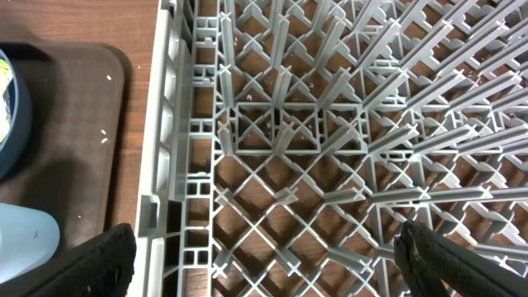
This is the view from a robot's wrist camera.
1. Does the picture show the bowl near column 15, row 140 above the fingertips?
Yes.
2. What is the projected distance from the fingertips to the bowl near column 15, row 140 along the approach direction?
About 159 mm along the axis.
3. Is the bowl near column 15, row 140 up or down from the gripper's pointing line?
The gripper should go down.
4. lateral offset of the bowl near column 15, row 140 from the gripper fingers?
Around 236 mm to the left.
